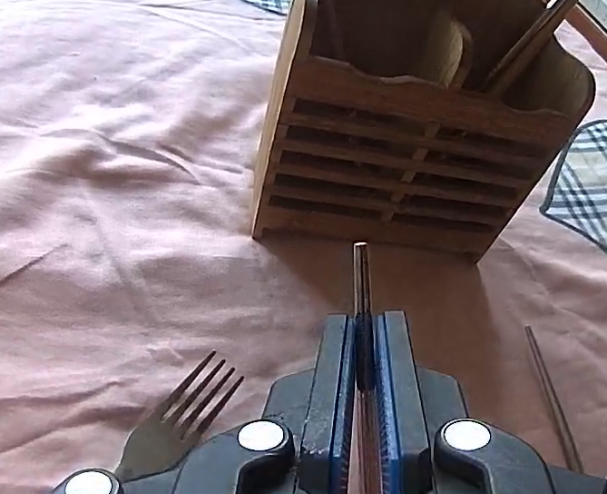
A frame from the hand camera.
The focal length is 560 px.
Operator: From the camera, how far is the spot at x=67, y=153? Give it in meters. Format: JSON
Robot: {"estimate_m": 0.299}
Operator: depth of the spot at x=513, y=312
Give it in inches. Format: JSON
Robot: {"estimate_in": 12.3}
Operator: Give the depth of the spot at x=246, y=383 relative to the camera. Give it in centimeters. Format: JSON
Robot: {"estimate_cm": 25.0}
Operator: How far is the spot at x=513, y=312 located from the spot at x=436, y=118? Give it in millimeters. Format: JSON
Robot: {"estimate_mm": 135}
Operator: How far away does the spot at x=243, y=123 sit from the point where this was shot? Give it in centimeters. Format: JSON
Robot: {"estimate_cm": 35.9}
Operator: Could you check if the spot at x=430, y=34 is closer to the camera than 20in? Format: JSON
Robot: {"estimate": true}
